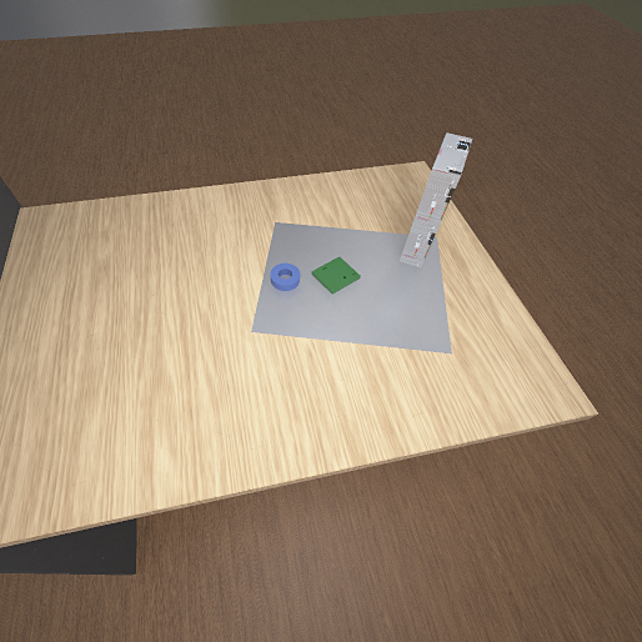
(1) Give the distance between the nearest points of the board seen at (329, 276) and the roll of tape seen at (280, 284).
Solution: 0.030 metres
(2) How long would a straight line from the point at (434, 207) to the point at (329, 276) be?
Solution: 0.254 metres
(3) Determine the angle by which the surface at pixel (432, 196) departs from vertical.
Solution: 0 deg
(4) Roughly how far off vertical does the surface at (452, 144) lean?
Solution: 90 deg
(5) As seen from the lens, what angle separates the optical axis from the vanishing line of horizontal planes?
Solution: 53 deg
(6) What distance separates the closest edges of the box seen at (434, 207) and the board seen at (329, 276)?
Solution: 0.114 metres
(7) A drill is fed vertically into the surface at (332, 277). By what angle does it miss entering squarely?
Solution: 0 deg
